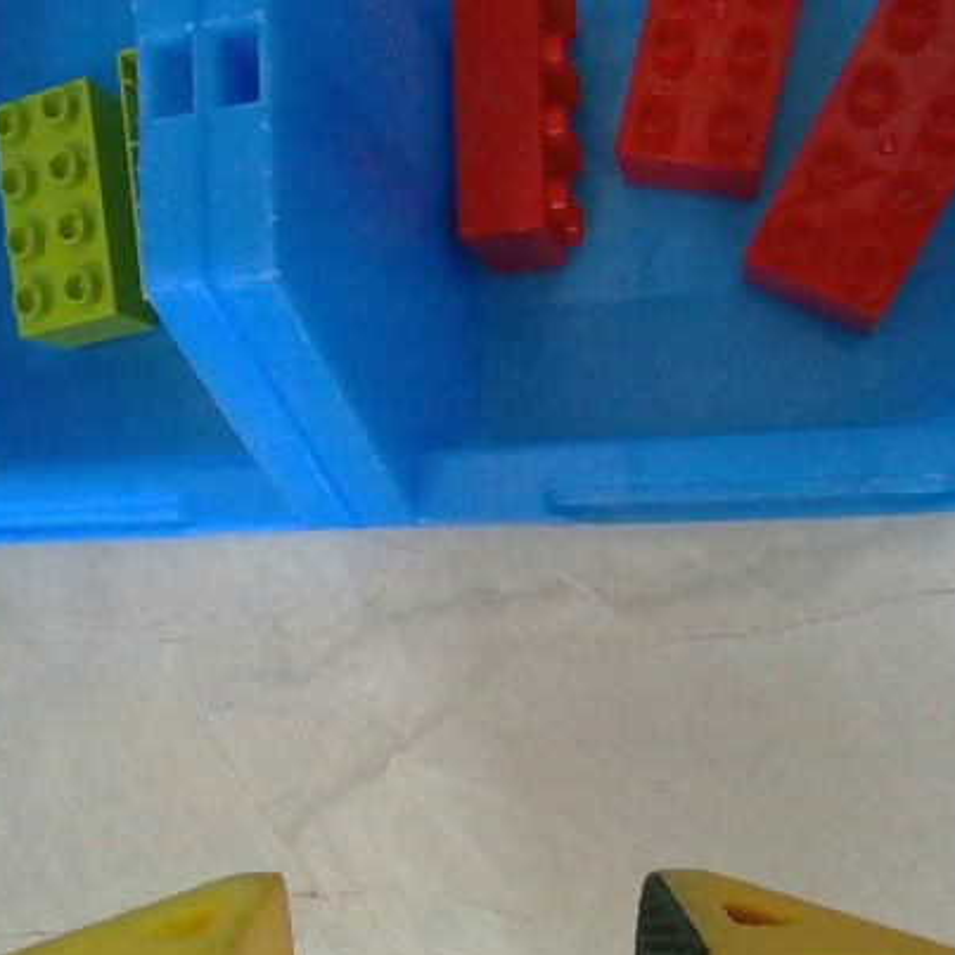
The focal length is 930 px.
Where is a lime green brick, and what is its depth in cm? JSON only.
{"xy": [60, 140], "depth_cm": 24.6}
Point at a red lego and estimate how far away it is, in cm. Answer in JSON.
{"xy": [932, 69], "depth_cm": 18.7}
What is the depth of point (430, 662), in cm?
24.7
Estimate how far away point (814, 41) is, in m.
0.21
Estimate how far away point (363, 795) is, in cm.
25.4
